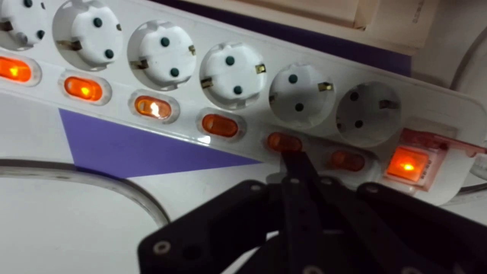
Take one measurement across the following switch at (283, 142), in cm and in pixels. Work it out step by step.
True size ≈ 2.2 cm
Endpoints: (266, 142), (301, 142)
Apparent size = 301 - 266 = 35 px
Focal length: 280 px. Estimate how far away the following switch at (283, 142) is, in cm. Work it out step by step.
Depth = focal length * true size / apparent size = 280 * 2.2 / 35 = 17.6 cm
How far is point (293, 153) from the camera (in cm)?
16.2
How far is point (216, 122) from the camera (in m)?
0.169
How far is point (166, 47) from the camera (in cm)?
17.3
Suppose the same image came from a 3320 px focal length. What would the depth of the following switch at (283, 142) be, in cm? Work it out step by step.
Depth = focal length * true size / apparent size = 3320 * 2.2 / 35 = 208.7 cm
